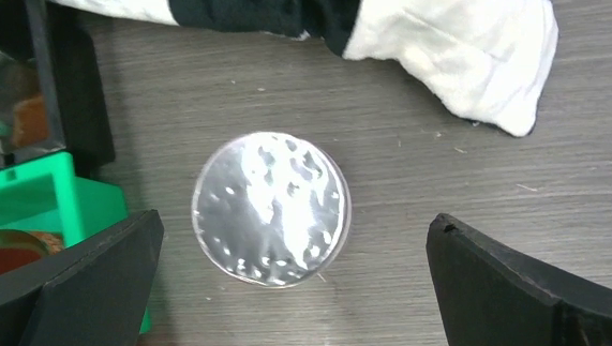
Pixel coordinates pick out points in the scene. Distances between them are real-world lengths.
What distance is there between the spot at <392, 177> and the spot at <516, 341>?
about 8.8in
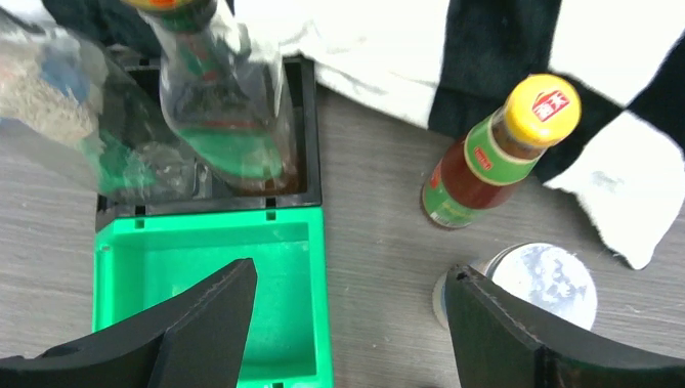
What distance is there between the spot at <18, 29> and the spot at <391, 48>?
about 7.6in
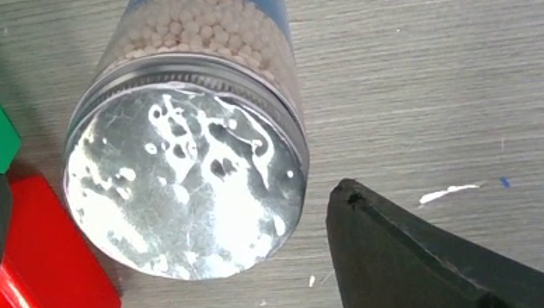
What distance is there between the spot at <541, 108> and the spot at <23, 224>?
about 9.8in
